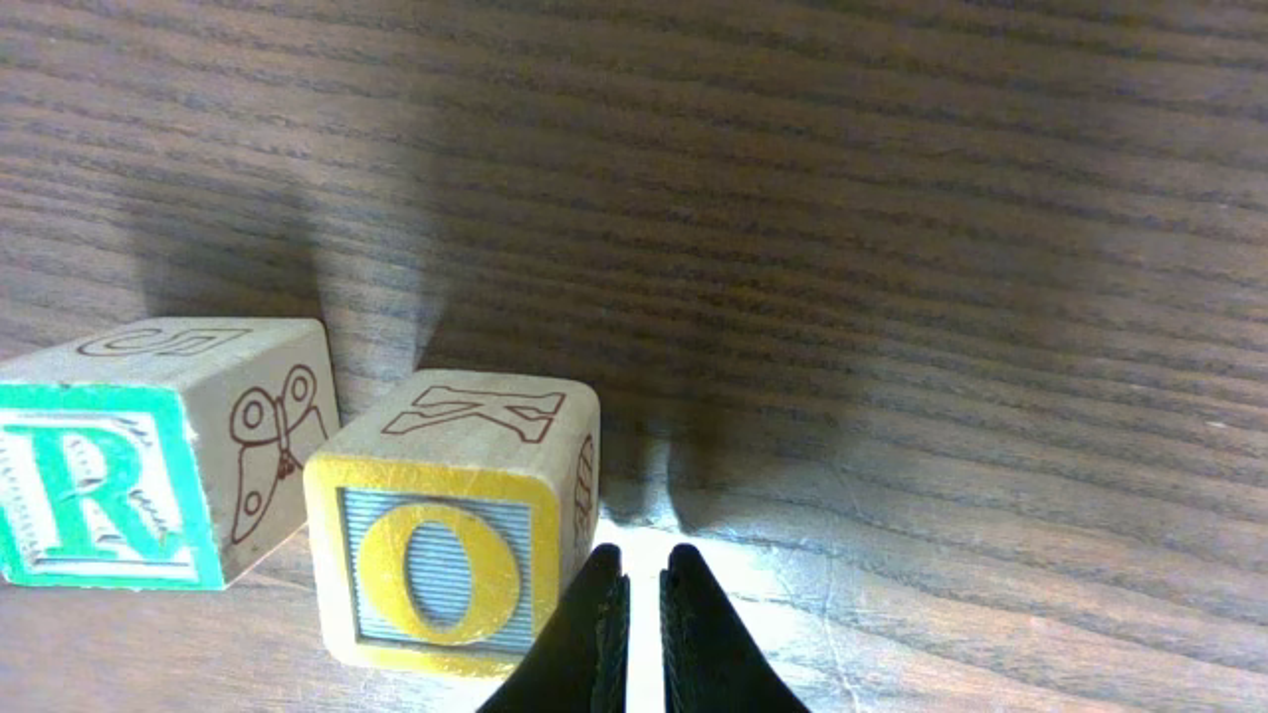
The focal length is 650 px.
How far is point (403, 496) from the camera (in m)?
0.076
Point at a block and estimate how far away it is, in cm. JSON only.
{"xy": [450, 482], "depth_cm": 7.5}
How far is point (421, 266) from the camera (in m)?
0.095
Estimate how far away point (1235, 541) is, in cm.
9.8
